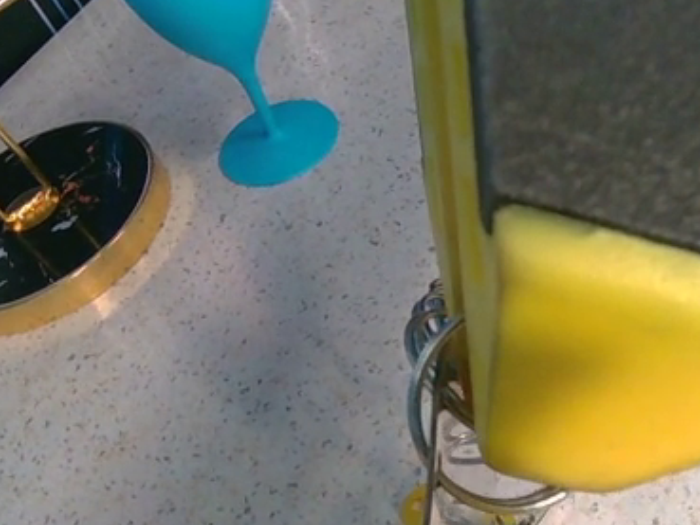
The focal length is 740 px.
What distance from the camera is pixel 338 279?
0.365 meters

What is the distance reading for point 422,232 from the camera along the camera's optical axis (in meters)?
0.370

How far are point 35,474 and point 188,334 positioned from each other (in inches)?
3.70

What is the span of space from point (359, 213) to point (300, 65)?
15.6cm

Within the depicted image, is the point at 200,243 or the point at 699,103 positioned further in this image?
the point at 200,243

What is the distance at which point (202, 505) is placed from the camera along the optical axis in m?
0.304

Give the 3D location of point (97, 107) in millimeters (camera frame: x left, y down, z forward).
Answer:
(177, -109, 540)

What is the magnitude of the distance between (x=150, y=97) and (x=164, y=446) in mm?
285

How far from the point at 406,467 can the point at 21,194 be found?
11.70 inches

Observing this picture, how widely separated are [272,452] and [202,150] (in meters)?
0.225

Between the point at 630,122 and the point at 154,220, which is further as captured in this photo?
the point at 154,220

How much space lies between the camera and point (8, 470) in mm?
347

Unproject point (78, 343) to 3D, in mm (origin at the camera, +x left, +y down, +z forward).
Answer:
(140, 43, 389)

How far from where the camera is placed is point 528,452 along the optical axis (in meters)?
0.068

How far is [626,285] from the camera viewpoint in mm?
46

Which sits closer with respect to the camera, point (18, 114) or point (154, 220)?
point (154, 220)

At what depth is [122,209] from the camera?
419 mm

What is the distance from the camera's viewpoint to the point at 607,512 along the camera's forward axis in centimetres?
25.2

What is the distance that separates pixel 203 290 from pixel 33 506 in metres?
0.128

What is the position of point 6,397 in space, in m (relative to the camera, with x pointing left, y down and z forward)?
(0.173, 0.068, 0.379)

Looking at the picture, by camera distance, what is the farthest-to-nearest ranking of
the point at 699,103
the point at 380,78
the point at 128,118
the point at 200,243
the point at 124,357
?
the point at 128,118, the point at 380,78, the point at 200,243, the point at 124,357, the point at 699,103

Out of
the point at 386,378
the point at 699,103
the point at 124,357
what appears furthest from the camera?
the point at 124,357

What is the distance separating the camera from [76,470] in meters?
0.335
